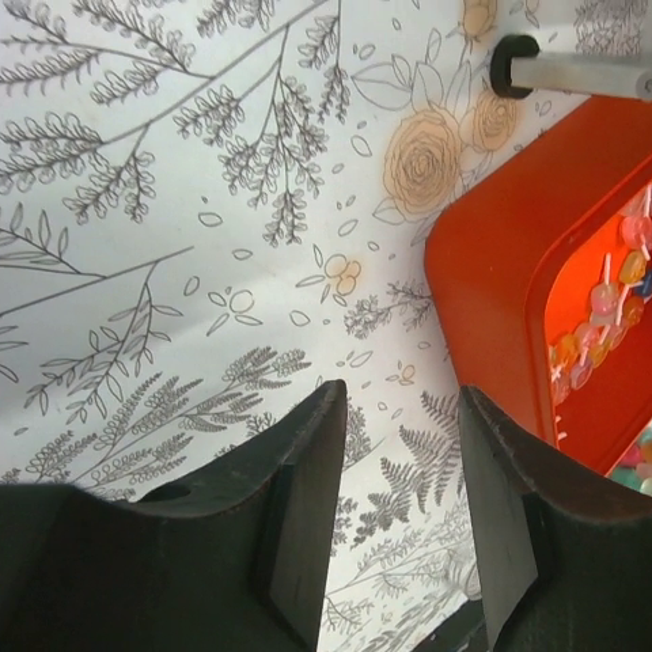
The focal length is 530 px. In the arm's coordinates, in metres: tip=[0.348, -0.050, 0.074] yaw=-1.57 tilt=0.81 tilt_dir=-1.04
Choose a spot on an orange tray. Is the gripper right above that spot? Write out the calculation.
Orange tray: at (492, 291)
Going straight down, the gripper lands at: (290, 321)
Error right in the picture ≈ 0.063 m
Error up in the picture ≈ 0.006 m
Picture right, in the arm's axes = (cos(yaw), sin(yaw)) = (cos(-1.57), sin(-1.57)) = (0.001, -1.000)
Picture up, in the arm's axes = (-sin(yaw), cos(yaw)) = (1.000, 0.001)
Move = error right × picture right + error up × picture up = 0.063 × (0.001, -1.000) + 0.006 × (1.000, 0.001) = (0.006, -0.063) m
Target = tip + move = (0.348, -0.050) + (0.006, -0.063) = (0.354, -0.113) m
Length of the move = √(0.006² + (-0.063)²) = 0.063 m
Lined up (within 0.02 m)? 0.063 ≥ 0.02, so no
